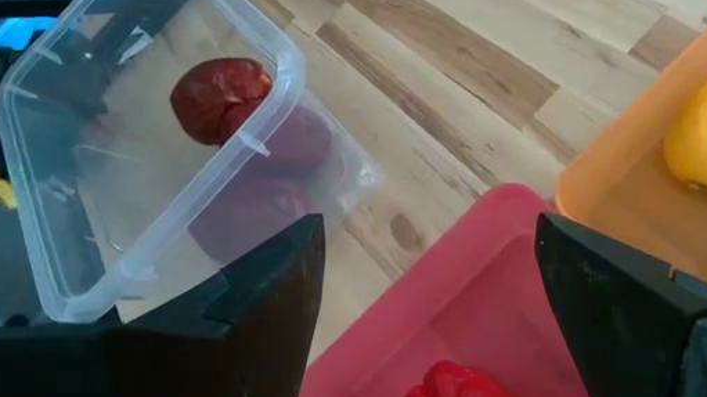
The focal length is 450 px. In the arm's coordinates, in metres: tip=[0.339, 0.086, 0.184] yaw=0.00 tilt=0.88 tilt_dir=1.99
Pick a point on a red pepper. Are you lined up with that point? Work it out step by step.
Red pepper: pixel (473, 382)
Spot straight below the gripper: (557, 306)
Offset right in the image ≈ -0.040 m
Offset up in the image ≈ -0.040 m
Image right, in the arm's axes = (cos(yaw), sin(yaw)) = (cos(0.00), sin(0.00)) = (1.000, 0.000)
Image up, in the arm's axes = (-sin(yaw), cos(yaw)) = (0.000, 1.000)
Move = offset right × image right + offset up × image up = -0.040 × (1.000, 0.000) + (-0.040) × (0.000, 1.000) = (-0.040, -0.040) m
New position = tip + move = (0.339, 0.086) + (-0.040, -0.040) = (0.299, 0.046) m
Length of the move = √((-0.040)² + (-0.040)²) = 0.057 m
Lined up (within 0.02 m)? 0.057 ≥ 0.02, so no
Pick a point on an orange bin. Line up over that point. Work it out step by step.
Orange bin: pixel (620, 195)
Spot straight below the gripper: (557, 306)
Offset right in the image ≈ 0.046 m
Offset up in the image ≈ 0.064 m
Image right, in the arm's axes = (cos(yaw), sin(yaw)) = (cos(0.00), sin(0.00)) = (1.000, 0.000)
Image up, in the arm's axes = (-sin(yaw), cos(yaw)) = (0.000, 1.000)
Move = offset right × image right + offset up × image up = 0.046 × (1.000, 0.000) + 0.064 × (0.000, 1.000) = (0.046, 0.064) m
New position = tip + move = (0.339, 0.086) + (0.046, 0.064) = (0.385, 0.150) m
Length of the move = √(0.046² + 0.064²) = 0.079 m
Lined up before the move (within 0.02 m)? 0.079 ≥ 0.02, so no
